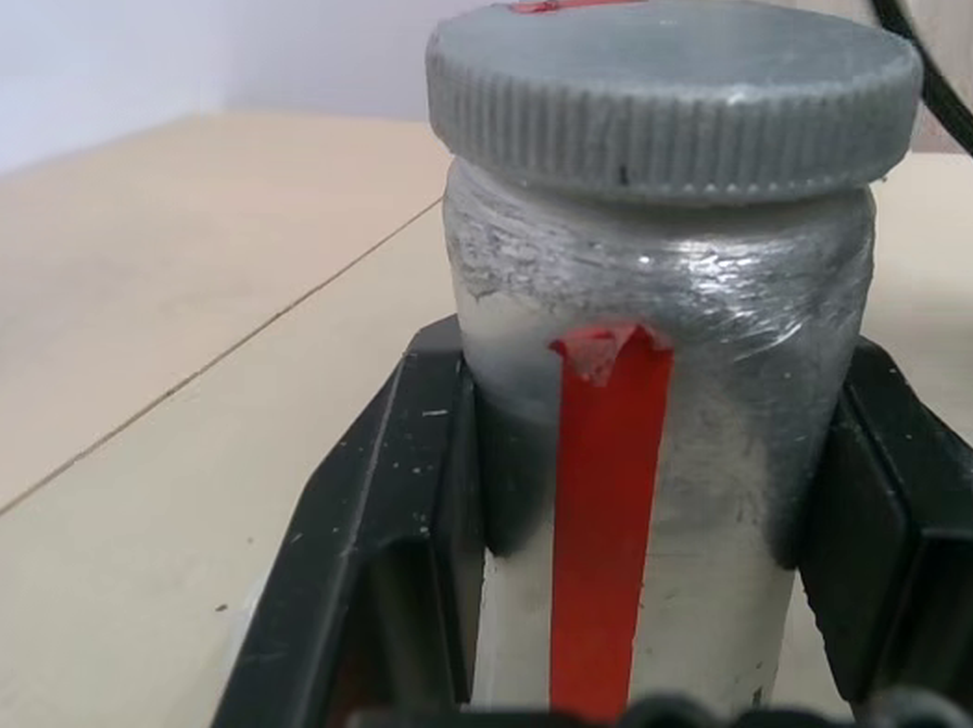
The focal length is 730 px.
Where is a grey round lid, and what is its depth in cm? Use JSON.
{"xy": [669, 99], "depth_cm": 5.3}
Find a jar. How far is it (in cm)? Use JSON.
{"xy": [669, 162], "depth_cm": 5.4}
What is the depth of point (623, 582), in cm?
7.1
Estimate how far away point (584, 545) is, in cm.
6.9
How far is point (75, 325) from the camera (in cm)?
34.7
